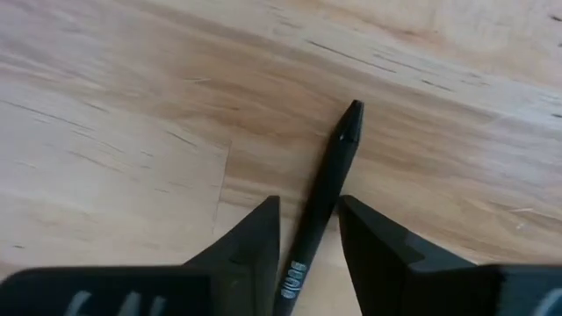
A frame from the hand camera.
Check the distance from my fingertips to the black pen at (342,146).
A. 5.7 cm
B. 12.0 cm
C. 2.7 cm
D. 1.3 cm
=> C.
